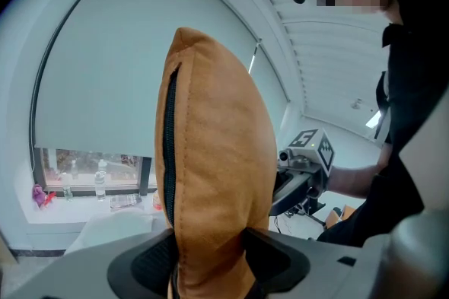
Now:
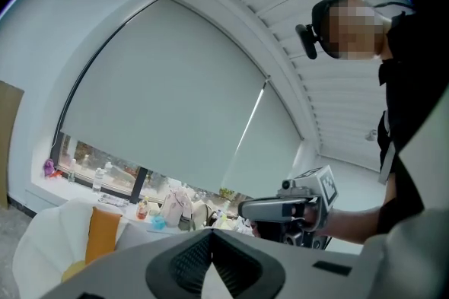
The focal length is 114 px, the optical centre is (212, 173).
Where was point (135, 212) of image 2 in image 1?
[152, 204]
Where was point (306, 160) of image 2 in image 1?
[292, 121]
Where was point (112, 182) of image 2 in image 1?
[111, 179]
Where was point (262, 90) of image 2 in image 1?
[253, 55]
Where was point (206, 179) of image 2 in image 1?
hidden
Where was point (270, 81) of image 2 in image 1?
[261, 45]
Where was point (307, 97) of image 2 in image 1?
[296, 62]
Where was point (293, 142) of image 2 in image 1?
[280, 105]
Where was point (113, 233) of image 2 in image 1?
hidden
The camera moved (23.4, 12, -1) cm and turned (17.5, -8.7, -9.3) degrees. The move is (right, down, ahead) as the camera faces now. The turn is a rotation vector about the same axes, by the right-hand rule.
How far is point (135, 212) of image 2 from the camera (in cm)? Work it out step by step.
Same point in image 1: (152, 204)
Lens distortion: too large to triangulate
Estimated depth ≈ 88.6 cm
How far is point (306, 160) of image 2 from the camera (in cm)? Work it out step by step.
Same point in image 1: (292, 121)
Lens distortion: too large to triangulate
Estimated depth ≈ 226.0 cm
